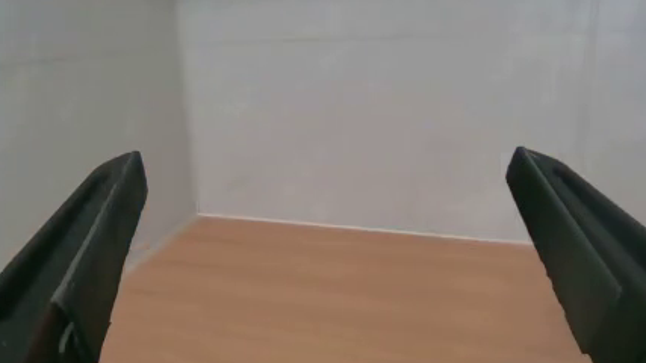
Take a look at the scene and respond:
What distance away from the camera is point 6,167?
0.641 m

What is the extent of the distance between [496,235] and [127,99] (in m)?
0.749

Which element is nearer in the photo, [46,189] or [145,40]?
[46,189]

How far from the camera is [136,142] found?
0.886 meters

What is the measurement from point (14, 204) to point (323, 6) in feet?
2.043

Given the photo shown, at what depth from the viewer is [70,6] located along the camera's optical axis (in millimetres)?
733

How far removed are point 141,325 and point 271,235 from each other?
14.37 inches

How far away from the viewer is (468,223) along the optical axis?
0.996 metres

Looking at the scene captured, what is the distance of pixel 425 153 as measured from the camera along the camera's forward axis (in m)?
0.972

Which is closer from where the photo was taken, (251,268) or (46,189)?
(46,189)

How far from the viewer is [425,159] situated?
0.975 metres

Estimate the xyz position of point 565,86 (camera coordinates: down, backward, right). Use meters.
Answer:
(-0.163, -0.881, 0.418)

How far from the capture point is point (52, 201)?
28.13 inches

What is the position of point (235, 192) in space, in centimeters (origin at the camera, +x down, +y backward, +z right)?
(2.6, -109.8, -19.8)

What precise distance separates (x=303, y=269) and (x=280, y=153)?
0.891ft

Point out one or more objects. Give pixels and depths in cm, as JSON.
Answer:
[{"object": "counter", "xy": [371, 319], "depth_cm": 73.8}]

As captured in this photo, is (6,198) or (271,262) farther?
(271,262)

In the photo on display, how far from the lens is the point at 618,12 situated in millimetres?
830
